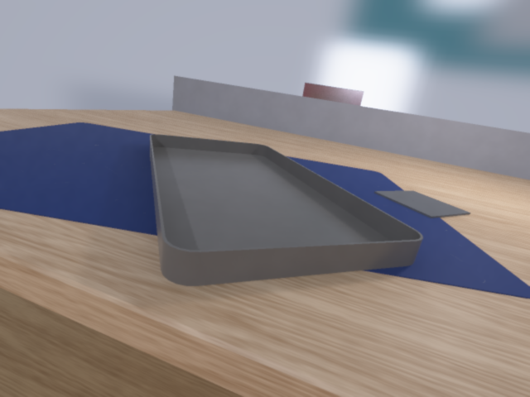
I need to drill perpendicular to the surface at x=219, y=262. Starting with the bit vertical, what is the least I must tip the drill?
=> 90°
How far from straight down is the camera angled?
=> 71°
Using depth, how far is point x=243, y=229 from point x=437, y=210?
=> 12.0 inches
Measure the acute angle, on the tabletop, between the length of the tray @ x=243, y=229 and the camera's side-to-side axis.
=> 69°
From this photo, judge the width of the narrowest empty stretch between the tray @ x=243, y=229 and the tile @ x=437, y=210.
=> 4.2 inches
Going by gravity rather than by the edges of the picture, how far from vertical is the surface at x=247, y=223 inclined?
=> 90°
